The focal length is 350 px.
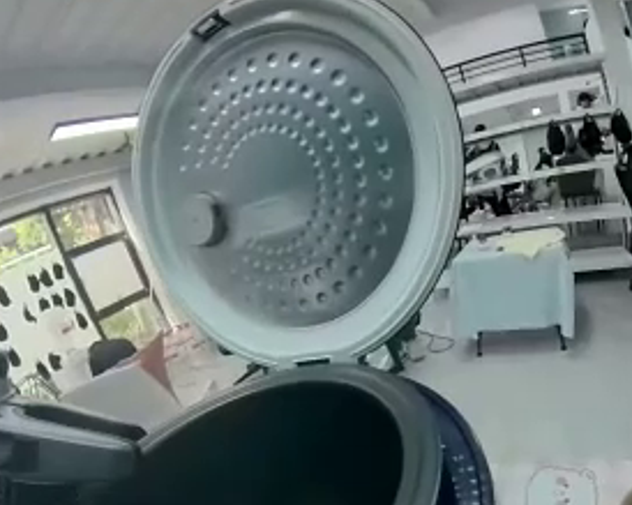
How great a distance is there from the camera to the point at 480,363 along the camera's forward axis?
188.0 cm

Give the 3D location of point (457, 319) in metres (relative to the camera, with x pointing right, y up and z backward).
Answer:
(0.937, -0.411, -2.154)

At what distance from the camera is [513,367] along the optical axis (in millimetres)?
1682

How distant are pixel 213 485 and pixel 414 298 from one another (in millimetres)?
189

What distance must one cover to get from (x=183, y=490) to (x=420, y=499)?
0.596ft

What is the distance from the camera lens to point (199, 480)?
19.9cm

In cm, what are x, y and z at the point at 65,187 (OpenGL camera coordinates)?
(-275.9, 85.6, -368.4)

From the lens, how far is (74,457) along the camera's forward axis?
6.29 inches

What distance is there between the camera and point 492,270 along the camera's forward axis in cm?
194.5

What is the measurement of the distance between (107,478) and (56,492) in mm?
45

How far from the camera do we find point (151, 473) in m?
0.191

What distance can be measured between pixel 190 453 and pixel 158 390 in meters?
1.327

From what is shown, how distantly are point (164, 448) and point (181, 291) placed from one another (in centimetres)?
15.6

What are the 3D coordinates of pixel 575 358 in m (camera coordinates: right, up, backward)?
(1.384, -0.489, -1.484)

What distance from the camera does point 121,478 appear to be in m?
0.170

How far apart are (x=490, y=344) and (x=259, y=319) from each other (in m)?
2.115

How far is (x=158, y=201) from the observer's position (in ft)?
1.089

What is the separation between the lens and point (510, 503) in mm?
229
